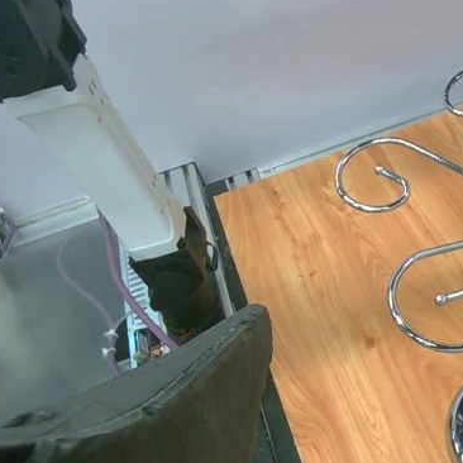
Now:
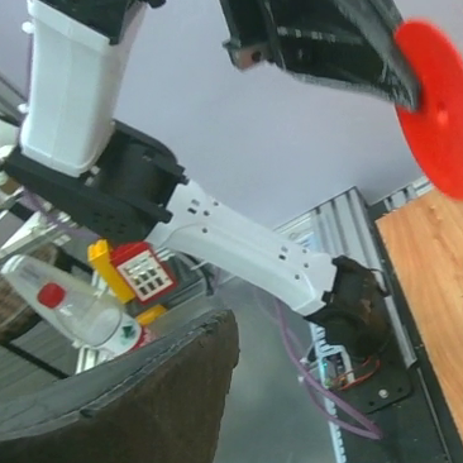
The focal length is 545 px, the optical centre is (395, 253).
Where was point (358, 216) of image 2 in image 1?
[194, 191]
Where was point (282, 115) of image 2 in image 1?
[122, 63]
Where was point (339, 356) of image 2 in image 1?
[153, 329]
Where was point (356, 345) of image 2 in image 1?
[177, 315]
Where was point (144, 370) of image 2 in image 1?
on the gripper
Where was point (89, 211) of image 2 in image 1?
moved
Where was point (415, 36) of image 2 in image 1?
moved
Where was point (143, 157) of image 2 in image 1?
moved
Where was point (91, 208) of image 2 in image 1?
moved
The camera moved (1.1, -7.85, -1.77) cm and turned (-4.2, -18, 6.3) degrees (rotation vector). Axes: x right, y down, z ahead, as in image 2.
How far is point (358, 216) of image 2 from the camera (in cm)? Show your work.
Match in image 1: (194, 191)
Lens distortion: small
With the camera's turn undone = (194, 191) rotated by (4.2, 18, -6.3) degrees = (365, 167)
Disparity in y = 167 - 216 = -49 px
Pixels from centre = 167 - 253 = -86 px
Depth = (focal length × move down - pixels from centre × move ahead) / disparity = (545 × (-7.85) - (-86) × (-1.77)) / (-49) = (-4278.25 - 152.22) / (-49) = -4430.47 / (-49) = 90.4 cm
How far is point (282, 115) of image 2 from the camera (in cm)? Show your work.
Match in image 1: (122, 63)
Lens distortion: small
With the camera's turn undone = (122, 63) rotated by (4.2, 18, -6.3) degrees = (289, 59)
Disparity in y = 59 - 115 = -56 px
Pixels from centre = 59 - 253 = -194 px
Depth = (focal length × move down - pixels from centre × move ahead) / disparity = (545 × (-7.85) - (-194) × (-1.77)) / (-56) = (-4278.25 - 343.38) / (-56) = -4621.63 / (-56) = 82.5 cm
